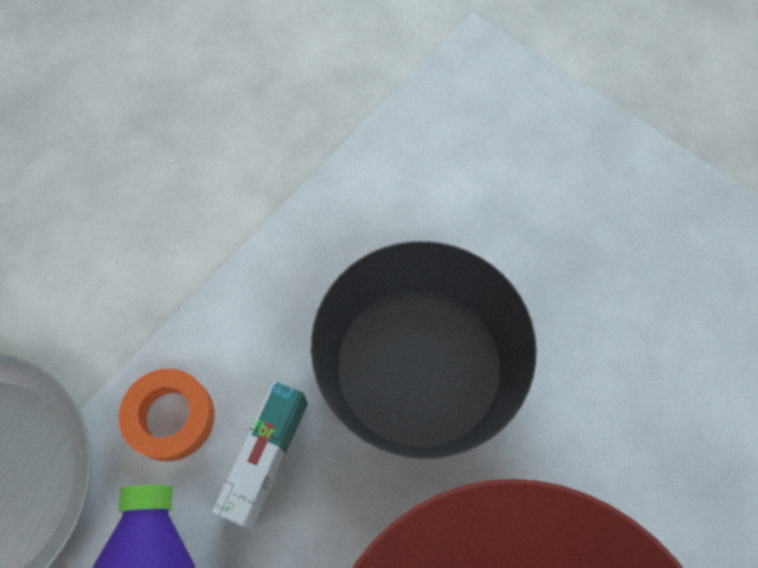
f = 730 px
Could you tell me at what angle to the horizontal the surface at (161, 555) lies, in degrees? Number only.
47

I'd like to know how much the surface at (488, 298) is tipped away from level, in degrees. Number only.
73

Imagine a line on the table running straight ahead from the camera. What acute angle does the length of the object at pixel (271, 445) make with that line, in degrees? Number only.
21

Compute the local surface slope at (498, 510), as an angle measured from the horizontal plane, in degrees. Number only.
60

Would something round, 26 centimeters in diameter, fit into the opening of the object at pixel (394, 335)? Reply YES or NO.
NO

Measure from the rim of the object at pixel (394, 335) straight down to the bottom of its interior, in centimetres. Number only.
5

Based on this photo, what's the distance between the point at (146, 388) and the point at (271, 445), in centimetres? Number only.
9

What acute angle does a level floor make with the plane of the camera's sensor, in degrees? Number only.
21

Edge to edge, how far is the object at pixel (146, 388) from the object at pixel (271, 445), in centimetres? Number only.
3

